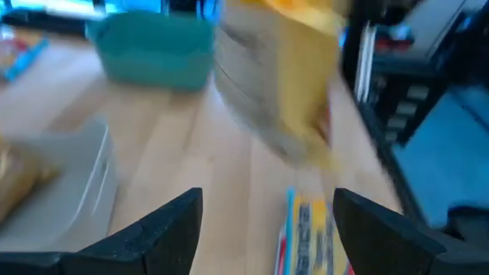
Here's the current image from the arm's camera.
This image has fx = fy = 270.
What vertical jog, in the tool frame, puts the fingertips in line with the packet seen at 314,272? Down: 0.127 m.
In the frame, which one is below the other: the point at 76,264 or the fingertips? The point at 76,264.
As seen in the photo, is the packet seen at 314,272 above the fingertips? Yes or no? No.
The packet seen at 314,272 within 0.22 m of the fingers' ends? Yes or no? Yes.
